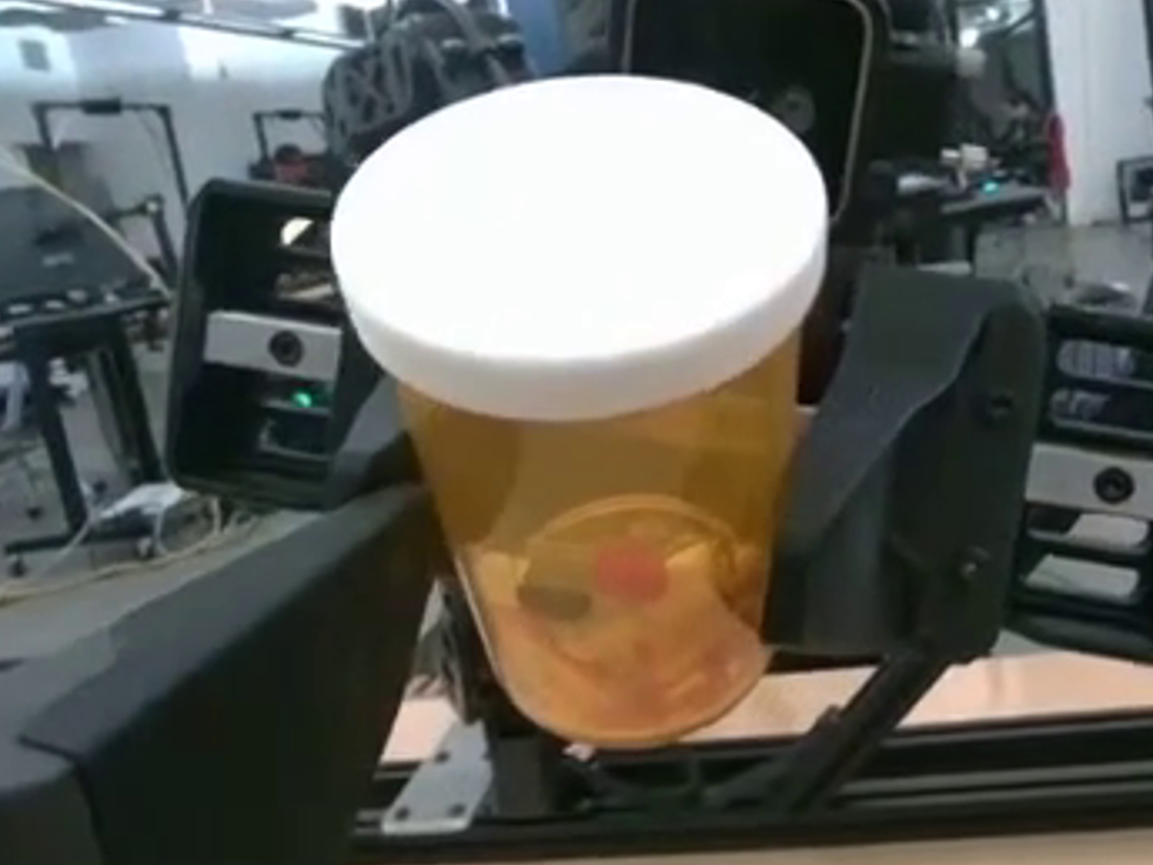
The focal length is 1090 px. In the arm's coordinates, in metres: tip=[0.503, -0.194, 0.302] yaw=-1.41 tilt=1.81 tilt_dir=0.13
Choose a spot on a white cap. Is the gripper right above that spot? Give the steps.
White cap: at (583, 222)
Spot straight below the gripper: (813, 538)
Error right in the image ≈ -0.017 m
Error up in the image ≈ -0.005 m (measured in the arm's xy plane; from this camera angle, the point appears above the landing spot)
Image right, in the arm's axes = (cos(yaw), sin(yaw)) = (cos(-1.41), sin(-1.41)) = (0.160, -0.987)
Image up, in the arm's axes = (-sin(yaw), cos(yaw)) = (0.987, 0.160)
Move = error right · image right + error up · image up = -0.017 · (0.160, -0.987) + (-0.005) · (0.987, 0.160) = (-0.008, 0.016) m
Target = tip + move = (0.503, -0.194) + (-0.008, 0.016) = (0.495, -0.178) m
Distance to move = √((-0.008)² + 0.016²) = 0.018 m
Lined up (within 0.02 m)? 0.018 < 0.02, so yes
